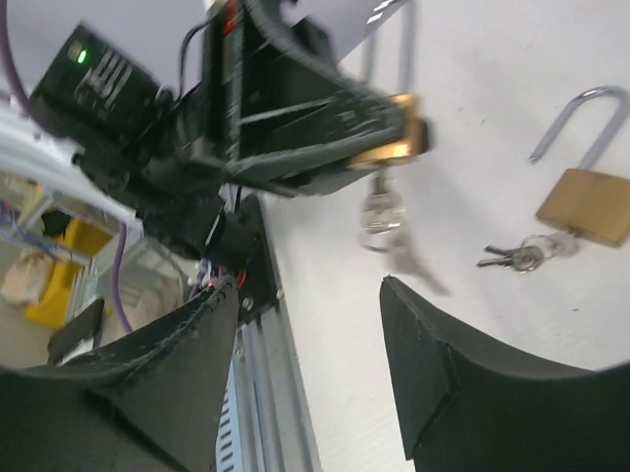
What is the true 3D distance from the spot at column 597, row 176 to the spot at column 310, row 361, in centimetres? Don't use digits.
twenty-eight centimetres
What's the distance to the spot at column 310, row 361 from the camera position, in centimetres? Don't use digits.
thirty-eight centimetres
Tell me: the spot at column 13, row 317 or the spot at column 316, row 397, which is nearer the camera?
the spot at column 316, row 397
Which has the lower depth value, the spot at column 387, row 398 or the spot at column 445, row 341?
the spot at column 445, row 341
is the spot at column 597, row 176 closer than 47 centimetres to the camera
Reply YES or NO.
YES
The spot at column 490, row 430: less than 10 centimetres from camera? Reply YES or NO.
YES
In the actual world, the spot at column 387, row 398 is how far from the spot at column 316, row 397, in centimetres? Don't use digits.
seven centimetres
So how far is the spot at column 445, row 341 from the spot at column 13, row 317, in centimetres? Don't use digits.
three hundred fifteen centimetres
